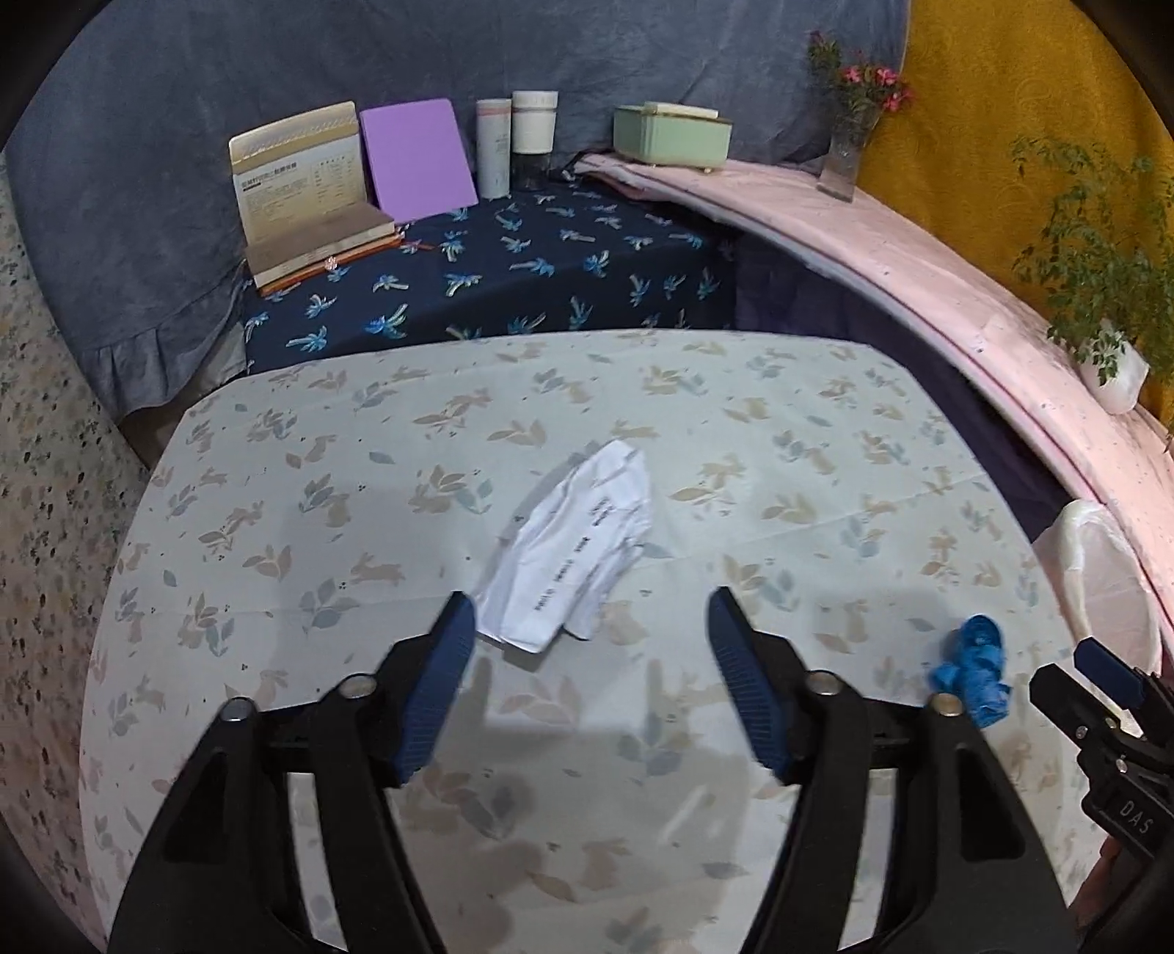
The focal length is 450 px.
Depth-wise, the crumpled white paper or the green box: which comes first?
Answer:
The crumpled white paper
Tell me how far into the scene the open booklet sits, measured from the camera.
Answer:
482 mm
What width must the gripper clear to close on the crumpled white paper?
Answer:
50 mm
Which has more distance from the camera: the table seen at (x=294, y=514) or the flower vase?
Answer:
The flower vase
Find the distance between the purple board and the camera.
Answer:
561 mm
